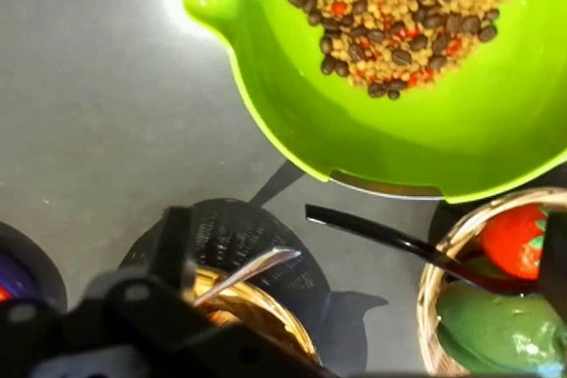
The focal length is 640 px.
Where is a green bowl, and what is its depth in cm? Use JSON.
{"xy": [453, 142], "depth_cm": 36.5}
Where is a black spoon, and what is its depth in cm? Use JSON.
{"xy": [332, 217], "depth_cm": 38.0}
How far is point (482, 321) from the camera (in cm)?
38.6
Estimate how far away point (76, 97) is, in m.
0.427
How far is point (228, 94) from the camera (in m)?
0.416
